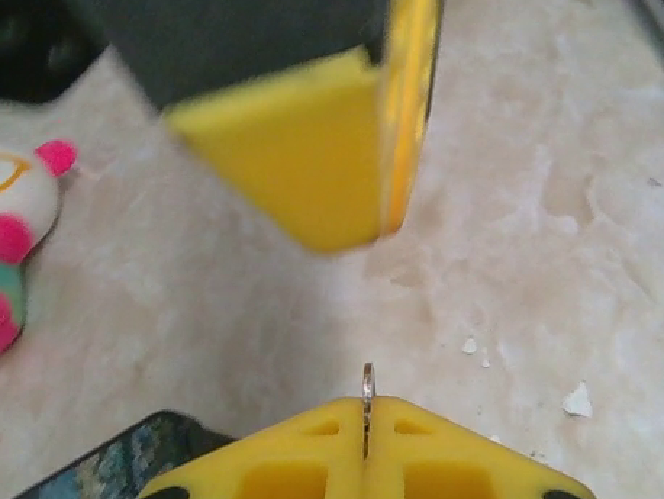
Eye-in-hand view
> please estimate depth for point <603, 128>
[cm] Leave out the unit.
30.9
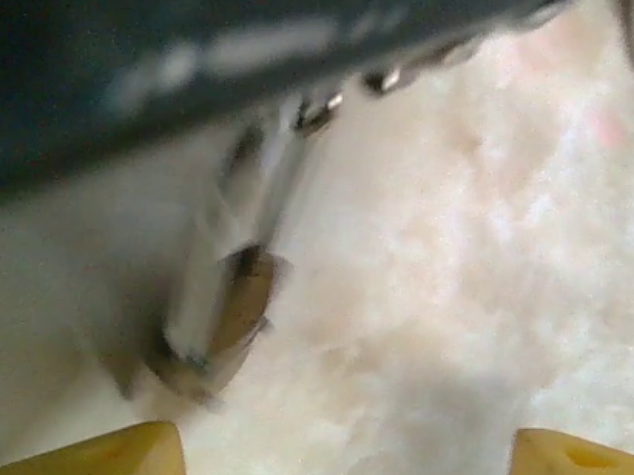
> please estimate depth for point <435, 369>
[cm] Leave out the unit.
18.9
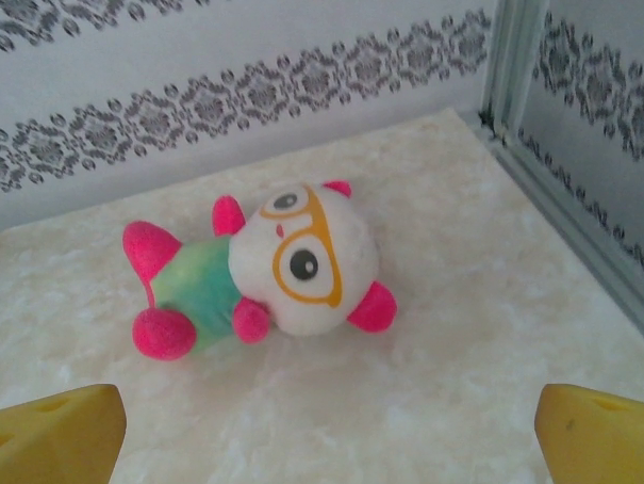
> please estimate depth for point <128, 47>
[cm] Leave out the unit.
39.7
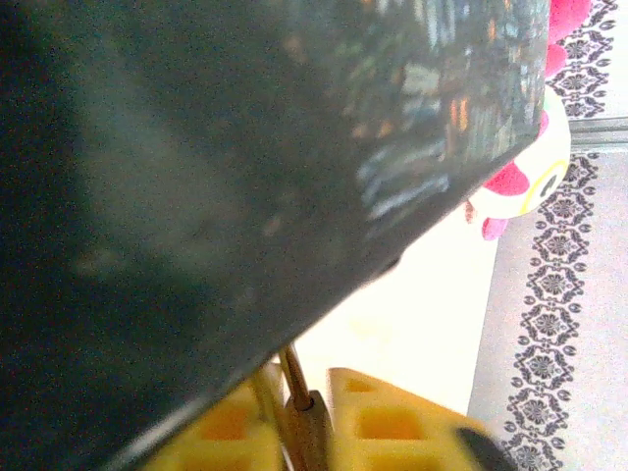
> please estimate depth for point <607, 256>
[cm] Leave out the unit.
53.3
